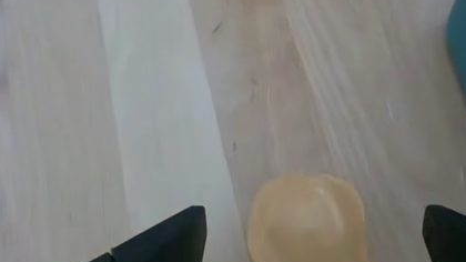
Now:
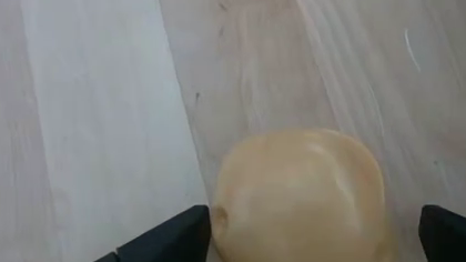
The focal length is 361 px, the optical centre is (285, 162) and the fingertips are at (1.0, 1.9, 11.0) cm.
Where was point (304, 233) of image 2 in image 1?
[308, 246]
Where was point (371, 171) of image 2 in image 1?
[355, 206]
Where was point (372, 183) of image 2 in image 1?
[355, 213]
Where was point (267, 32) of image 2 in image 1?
[286, 99]
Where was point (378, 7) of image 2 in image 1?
[368, 82]
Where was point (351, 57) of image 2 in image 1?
[346, 118]
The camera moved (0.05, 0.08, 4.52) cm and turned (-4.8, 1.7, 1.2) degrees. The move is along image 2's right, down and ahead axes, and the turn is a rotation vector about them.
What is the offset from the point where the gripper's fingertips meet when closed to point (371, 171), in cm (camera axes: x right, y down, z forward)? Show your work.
In image 1: (355, 206)
Lens distortion: small
With the camera's turn undone = (355, 206) rotated by (4.8, -1.7, -1.2) degrees = (344, 174)
Shift in x = 344 - 371 = -27 px
Pixels from centre = 344 - 285 = 59 px
Depth = (focal length · move right - pixels from centre · move ahead) / shift = (361 · 0.05 - 59 · 4.52) / (-27) = (18.05 - 266.68) / (-27) = -248.63 / (-27) = 9.2 cm
Right of the camera = (x - centre x) · depth / focal length = (371 - 285) · 9.2 / 361 = 2.2 cm
Down from the camera = (y - centre y) · depth / focal length = (171 - 162) · 9.2 / 361 = 0.2 cm
Offset = (right, down, depth) - fingertips = (2.2, 0.2, 9.2) - (1.0, 1.9, 11.0) = (1.2, -1.7, -1.8) cm
Would closing now pinch that exact spot? no
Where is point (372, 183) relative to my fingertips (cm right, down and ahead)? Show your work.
In image 1: (355, 213)
Lens distortion: small
With the camera's turn undone = (355, 213) rotated by (4.8, -1.7, -1.2) degrees = (344, 181)
Shift in x = 344 - 372 = -28 px
Pixels from centre = 344 - 285 = 59 px
Depth = (focal length · move right - pixels from centre · move ahead) / shift = (361 · 0.05 - 59 · 4.52) / (-28) = (18.05 - 266.68) / (-28) = -248.63 / (-28) = 8.9 cm
Right of the camera = (x - centre x) · depth / focal length = (372 - 285) · 8.9 / 361 = 2.1 cm
Down from the camera = (y - centre y) · depth / focal length = (183 - 162) · 8.9 / 361 = 0.5 cm
Offset = (right, down, depth) - fingertips = (2.1, 0.5, 8.9) - (1.0, 1.9, 11.0) = (1.1, -1.4, -2.1) cm
Would closing now pinch that exact spot? no
